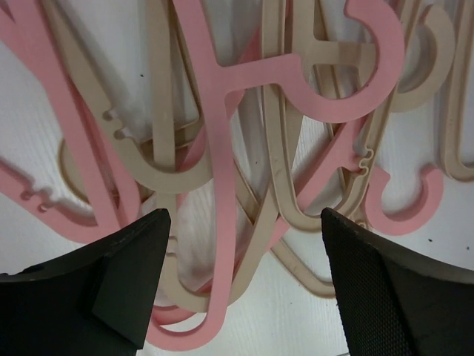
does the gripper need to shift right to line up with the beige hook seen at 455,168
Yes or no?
yes
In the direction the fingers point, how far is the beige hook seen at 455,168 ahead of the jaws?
3.9 inches
